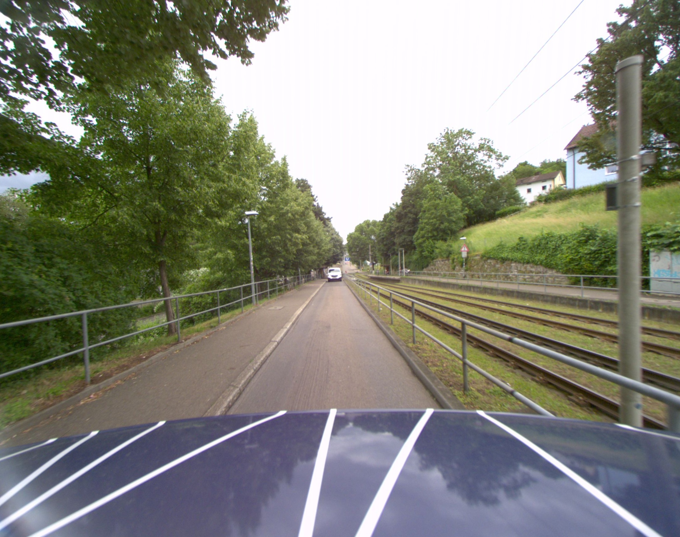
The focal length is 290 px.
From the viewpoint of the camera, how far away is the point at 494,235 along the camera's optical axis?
26.8 metres

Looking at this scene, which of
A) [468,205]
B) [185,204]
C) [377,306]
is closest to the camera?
[185,204]

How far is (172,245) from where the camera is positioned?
7.84 meters

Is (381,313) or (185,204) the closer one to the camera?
(185,204)

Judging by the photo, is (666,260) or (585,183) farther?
(585,183)

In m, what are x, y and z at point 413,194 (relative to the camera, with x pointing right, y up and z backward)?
(12.30, 12.33, -48.18)

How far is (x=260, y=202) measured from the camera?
13861mm

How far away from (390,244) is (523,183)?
97.2 feet

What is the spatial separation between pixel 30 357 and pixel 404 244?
159 ft

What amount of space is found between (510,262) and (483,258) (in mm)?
3908

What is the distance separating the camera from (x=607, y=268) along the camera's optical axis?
13.1m

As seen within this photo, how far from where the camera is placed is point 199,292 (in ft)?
51.3

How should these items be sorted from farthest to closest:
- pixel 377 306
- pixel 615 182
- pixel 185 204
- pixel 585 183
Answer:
pixel 585 183 → pixel 615 182 → pixel 377 306 → pixel 185 204

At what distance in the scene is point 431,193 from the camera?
4094 cm

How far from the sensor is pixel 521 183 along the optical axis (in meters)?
59.3

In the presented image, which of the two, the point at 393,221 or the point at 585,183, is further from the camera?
the point at 393,221

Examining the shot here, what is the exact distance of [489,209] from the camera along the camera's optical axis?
49796 mm

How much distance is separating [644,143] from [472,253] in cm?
2721

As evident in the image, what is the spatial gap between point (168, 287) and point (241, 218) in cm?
588

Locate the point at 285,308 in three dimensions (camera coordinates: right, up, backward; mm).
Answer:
(-2307, -1669, -11989)

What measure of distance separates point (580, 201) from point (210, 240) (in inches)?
1306

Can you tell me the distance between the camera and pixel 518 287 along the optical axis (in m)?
15.3

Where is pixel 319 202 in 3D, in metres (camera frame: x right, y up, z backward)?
(-3.85, 12.20, -53.07)
